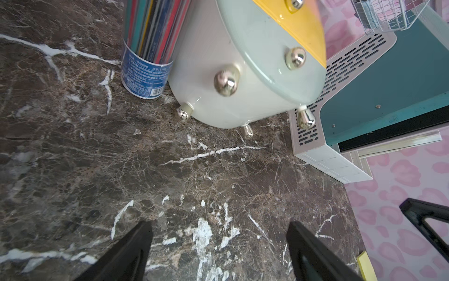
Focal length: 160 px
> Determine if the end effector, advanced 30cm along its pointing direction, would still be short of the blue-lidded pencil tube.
No.
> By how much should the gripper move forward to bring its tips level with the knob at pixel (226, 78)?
10.9cm.
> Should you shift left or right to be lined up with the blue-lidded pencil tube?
Left.
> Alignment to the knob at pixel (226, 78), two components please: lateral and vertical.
Right by 0.7cm, up by 6.8cm.
